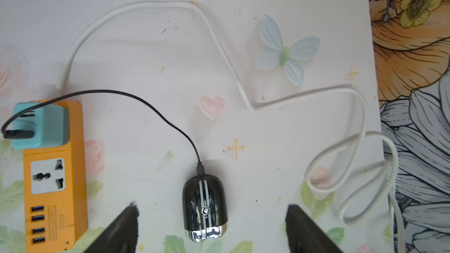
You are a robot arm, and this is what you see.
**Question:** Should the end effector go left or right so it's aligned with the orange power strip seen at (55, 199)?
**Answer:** Left

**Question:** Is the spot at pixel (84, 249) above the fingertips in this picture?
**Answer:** No

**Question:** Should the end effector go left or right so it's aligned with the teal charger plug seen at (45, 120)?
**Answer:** Left

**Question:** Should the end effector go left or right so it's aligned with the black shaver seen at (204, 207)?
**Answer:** Left

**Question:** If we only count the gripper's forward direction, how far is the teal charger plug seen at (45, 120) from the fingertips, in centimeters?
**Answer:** Approximately 9.7 centimeters

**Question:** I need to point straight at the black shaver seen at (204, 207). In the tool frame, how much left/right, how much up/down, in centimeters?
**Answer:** Left: 1.1 centimeters, down: 13.1 centimeters

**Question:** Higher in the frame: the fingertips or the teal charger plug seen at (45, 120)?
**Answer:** The teal charger plug seen at (45, 120)

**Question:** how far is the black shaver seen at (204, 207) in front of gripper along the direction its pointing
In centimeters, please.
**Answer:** Approximately 10.2 centimeters

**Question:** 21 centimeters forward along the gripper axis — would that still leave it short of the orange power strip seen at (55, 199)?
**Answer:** No

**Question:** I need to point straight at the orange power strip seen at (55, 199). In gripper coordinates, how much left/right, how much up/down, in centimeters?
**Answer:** Left: 17.8 centimeters, down: 10.3 centimeters

